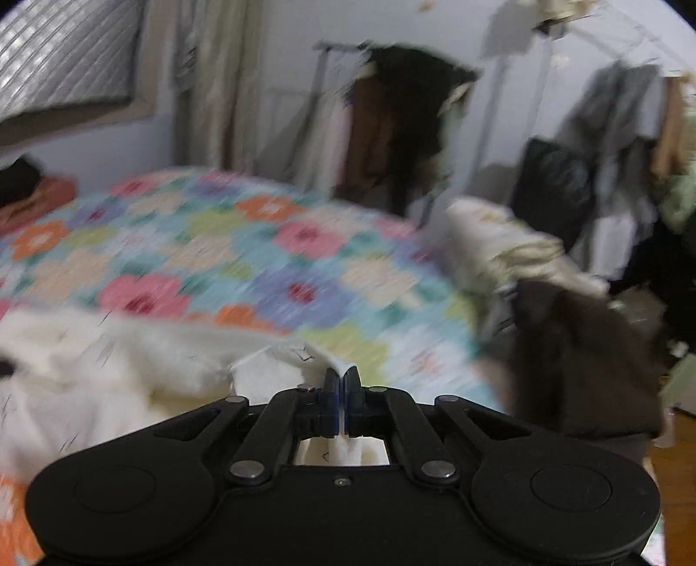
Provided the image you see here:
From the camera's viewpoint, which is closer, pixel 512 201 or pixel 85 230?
pixel 85 230

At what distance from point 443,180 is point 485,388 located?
88.3 cm

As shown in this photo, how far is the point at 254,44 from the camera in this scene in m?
1.074

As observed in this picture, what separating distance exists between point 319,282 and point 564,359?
1.277ft

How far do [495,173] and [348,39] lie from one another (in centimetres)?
88.9

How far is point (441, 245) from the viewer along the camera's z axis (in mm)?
795

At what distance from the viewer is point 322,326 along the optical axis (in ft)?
1.431

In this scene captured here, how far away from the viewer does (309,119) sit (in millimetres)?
1159

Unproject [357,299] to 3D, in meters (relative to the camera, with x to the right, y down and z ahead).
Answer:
(0.024, -0.004, 0.509)

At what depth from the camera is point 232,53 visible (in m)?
1.010

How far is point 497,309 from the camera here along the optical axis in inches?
19.38

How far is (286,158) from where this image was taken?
1465mm

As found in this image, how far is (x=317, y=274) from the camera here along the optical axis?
0.558m

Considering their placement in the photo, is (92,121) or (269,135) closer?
(92,121)

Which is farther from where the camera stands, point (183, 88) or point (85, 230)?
point (183, 88)

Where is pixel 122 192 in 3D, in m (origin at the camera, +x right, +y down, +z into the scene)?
(-0.620, -0.311, 0.727)

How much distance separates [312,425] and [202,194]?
0.842 m

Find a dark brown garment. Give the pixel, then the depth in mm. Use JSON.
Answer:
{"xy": [583, 362], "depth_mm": 343}
